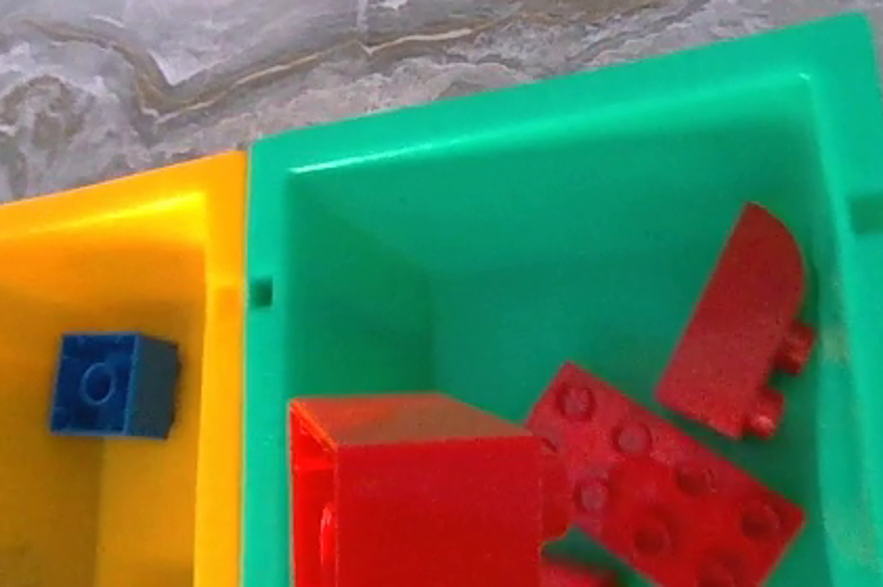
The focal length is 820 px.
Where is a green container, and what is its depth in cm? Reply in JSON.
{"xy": [462, 246], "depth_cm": 20.6}
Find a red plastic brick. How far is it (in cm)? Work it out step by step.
Position in the image: (657, 497)
Edges: (531, 416), (766, 573)
Apparent size = √((766 − 531)² + (573 − 416)²) = 283 px
Actual size ≈ 6.2 cm
Distance = focal length × actual size / apparent size = 820 × 6.2 / 283 = 18.0 cm
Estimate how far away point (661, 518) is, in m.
0.182
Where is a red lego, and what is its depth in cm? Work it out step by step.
Position in the image: (741, 336)
Edges: (708, 425), (796, 244)
Apparent size = √((796 − 708)² + (425 − 244)²) = 201 px
Actual size ≈ 4.2 cm
Distance = focal length × actual size / apparent size = 820 × 4.2 / 201 = 17.1 cm
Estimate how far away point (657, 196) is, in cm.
17.7
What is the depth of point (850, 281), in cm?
12.5
